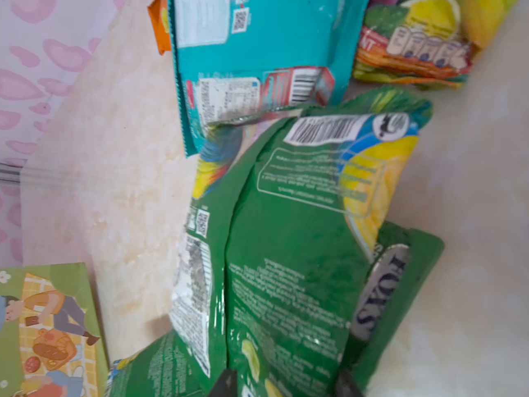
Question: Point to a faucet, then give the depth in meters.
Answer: This photo doesn't show any faucet.

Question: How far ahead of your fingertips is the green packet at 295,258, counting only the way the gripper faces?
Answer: around 0.013 m

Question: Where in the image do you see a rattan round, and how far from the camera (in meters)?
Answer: This image doesn't seem to have a rattan round in it.

